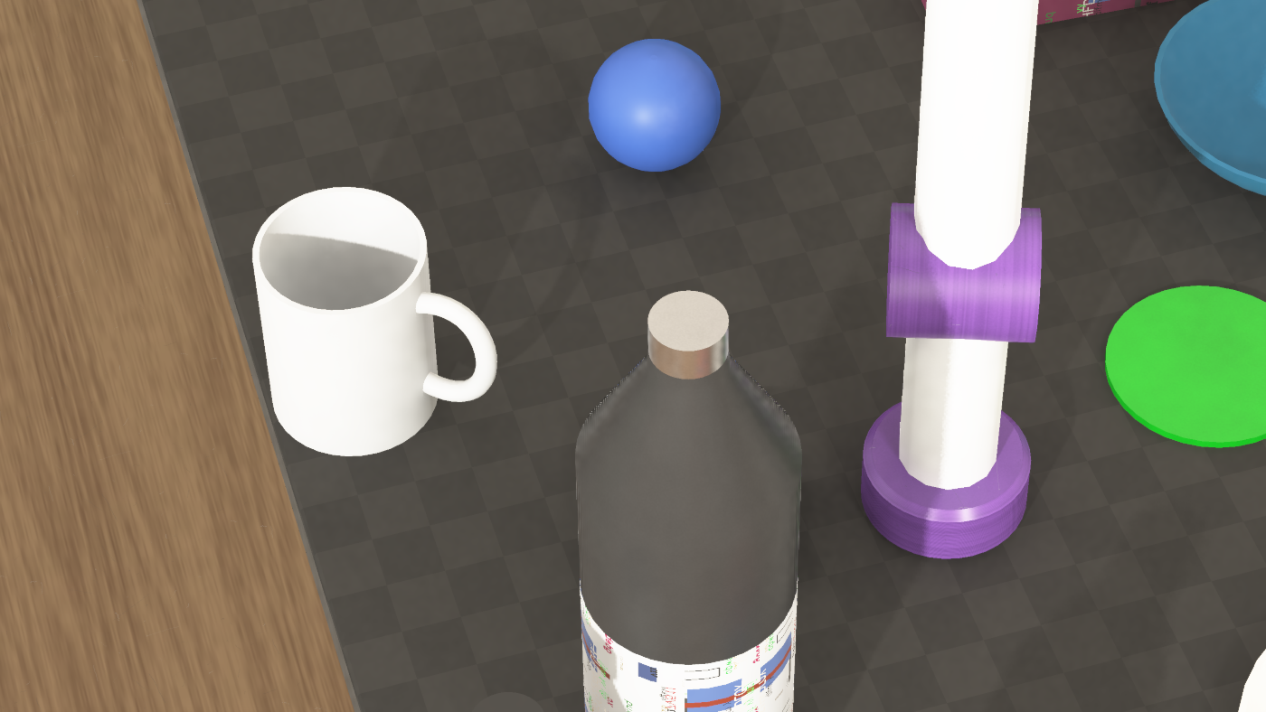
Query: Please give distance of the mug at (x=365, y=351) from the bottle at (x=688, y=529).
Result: Somewhere around 0.32 m.
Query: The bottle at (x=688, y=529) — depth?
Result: About 1.33 m from the camera.
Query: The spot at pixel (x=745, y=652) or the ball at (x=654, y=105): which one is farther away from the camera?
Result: The ball at (x=654, y=105) is more distant.
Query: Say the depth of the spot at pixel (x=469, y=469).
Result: Somewhere near 1.65 m.
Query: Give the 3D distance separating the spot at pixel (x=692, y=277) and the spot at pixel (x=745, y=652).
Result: My estimate is 0.38 m.
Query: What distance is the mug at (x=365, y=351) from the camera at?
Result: Maybe 1.60 m.
